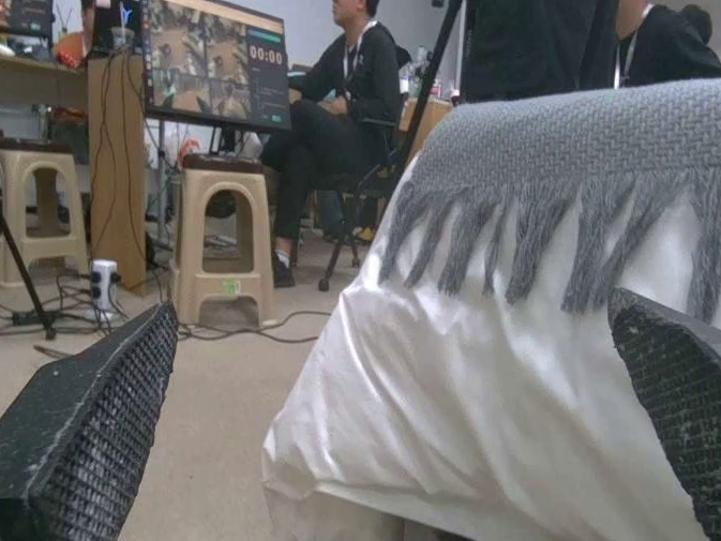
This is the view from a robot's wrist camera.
- What's the depth to pixel (350, 150)? (in m)
- 3.20 m
- So how far is pixel (350, 150) from pixel (621, 106)? (in m)
- 2.71 m
- Depth to pixel (351, 162), please. (in m)
- 3.22 m
- Along the viewing direction, how far away is pixel (680, 238)? (in m)
- 0.46 m
